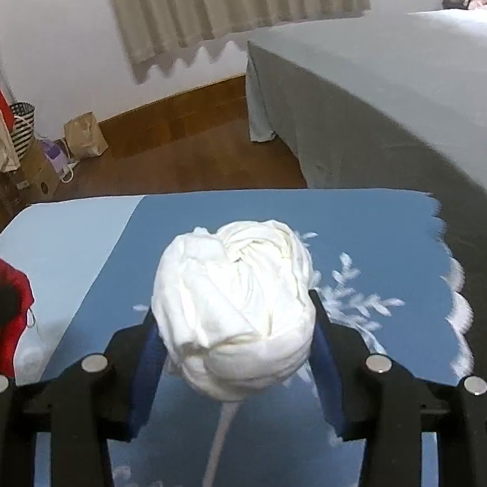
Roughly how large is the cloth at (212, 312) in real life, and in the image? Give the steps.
True size ≈ 4.8 cm
Edge pixels: (154, 315), (313, 307)
Size in pixels = sqrt((313 - 154)^2 + (315 - 307)^2) = 159 px
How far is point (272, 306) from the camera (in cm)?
9.5
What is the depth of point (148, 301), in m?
0.28
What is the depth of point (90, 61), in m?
1.71
